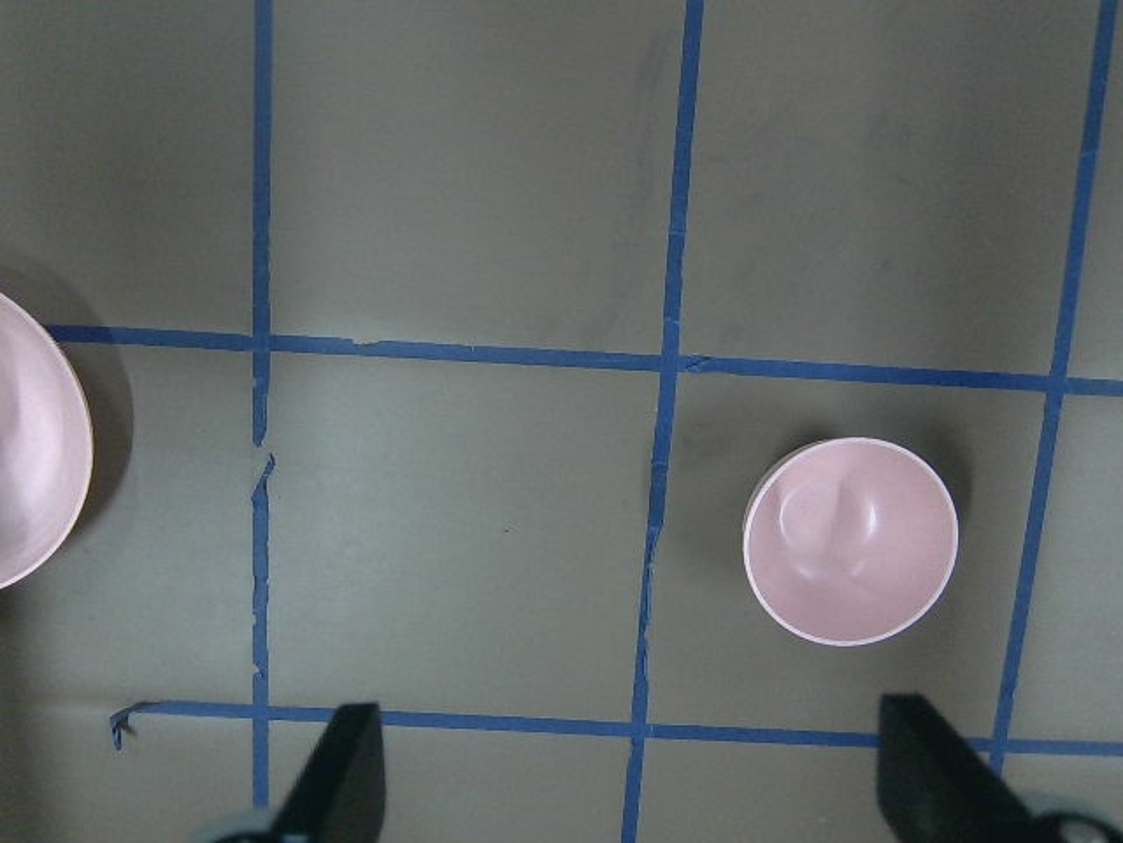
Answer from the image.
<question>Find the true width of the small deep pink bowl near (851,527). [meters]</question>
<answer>~0.115 m</answer>
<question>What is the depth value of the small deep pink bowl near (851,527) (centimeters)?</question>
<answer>~49.4 cm</answer>
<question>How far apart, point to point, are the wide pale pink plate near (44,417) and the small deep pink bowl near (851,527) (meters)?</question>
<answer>~0.485 m</answer>
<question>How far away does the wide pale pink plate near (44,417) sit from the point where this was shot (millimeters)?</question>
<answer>~477 mm</answer>
